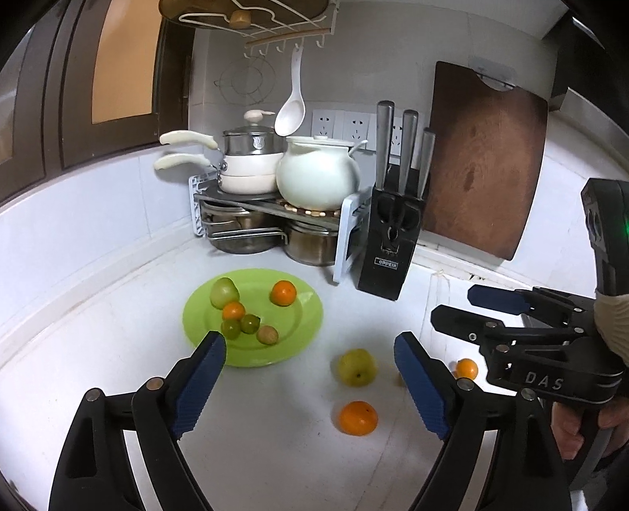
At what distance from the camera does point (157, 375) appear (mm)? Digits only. 251
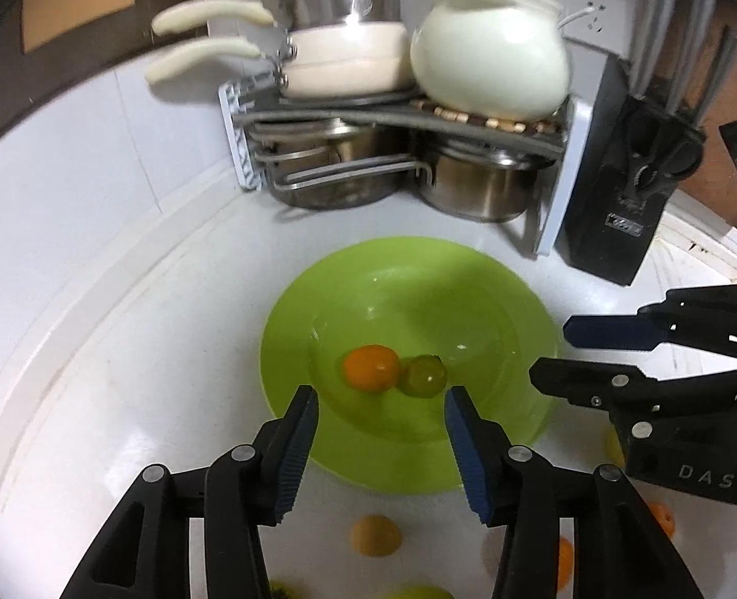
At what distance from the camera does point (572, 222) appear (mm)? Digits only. 294
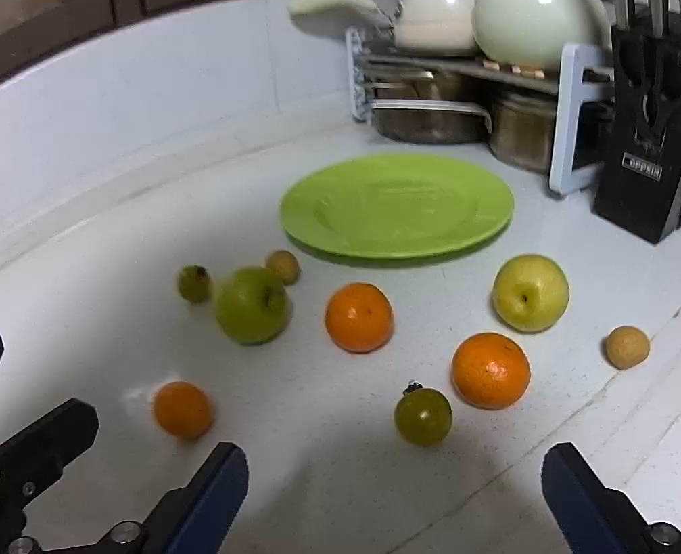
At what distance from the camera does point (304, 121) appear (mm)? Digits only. 645
